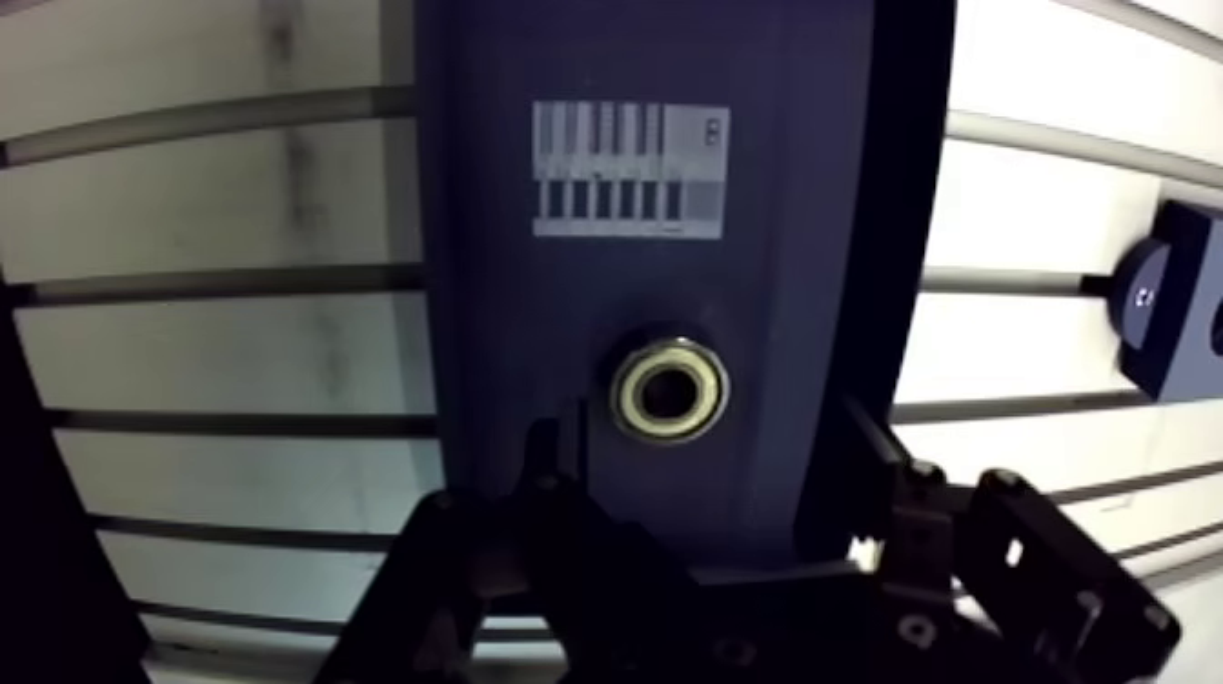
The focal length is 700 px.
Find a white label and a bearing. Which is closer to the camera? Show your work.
White label: pixel (630, 170), depth ≈ 17.6 cm
Bearing: pixel (670, 390), depth ≈ 20.2 cm
Comparison: 17.6 < 20.2
Closer to the camera: white label
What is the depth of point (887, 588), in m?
0.09
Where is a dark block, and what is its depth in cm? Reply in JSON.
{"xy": [765, 219], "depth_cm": 18.4}
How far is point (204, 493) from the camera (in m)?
0.22
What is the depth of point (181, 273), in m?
0.19
